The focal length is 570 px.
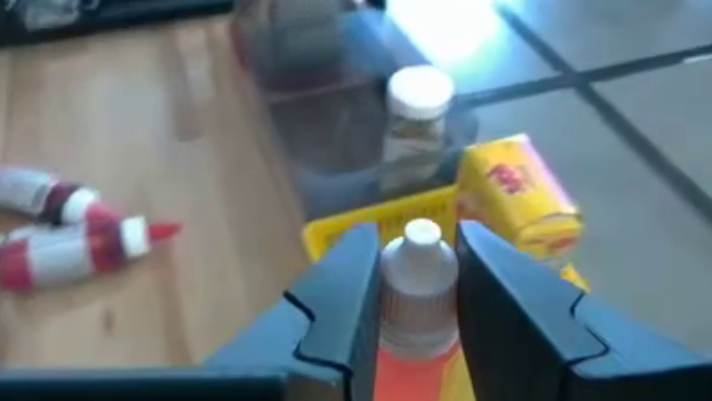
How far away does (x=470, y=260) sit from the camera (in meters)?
0.095

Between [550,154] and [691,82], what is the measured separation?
0.749m

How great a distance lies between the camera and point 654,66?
2.096 meters

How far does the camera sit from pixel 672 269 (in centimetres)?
148.3

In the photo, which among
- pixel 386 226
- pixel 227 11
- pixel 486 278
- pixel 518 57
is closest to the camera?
pixel 486 278

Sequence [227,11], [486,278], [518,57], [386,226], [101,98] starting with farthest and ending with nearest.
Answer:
[518,57]
[227,11]
[101,98]
[386,226]
[486,278]

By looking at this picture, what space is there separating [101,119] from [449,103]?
331 mm

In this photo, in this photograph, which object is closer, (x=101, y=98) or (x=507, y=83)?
(x=101, y=98)

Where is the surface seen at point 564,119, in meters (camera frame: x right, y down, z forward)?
(0.697, -0.272, 1.877)

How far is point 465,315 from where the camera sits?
100 millimetres

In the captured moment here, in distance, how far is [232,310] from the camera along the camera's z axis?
40.4cm

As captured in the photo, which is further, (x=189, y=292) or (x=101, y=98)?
(x=101, y=98)

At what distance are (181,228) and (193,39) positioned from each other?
284 mm

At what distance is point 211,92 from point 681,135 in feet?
5.780

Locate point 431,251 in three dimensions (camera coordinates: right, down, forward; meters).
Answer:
(0.013, 0.009, 0.099)

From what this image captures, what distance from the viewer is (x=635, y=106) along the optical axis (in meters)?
1.930

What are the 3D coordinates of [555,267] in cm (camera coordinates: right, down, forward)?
(11.3, 3.8, 32.5)

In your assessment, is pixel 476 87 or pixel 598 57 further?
pixel 598 57

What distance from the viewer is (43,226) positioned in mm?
437

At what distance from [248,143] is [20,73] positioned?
0.260 m

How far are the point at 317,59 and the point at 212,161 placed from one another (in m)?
0.140

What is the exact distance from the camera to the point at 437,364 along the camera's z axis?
0.108 meters

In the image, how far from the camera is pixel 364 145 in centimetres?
51.7
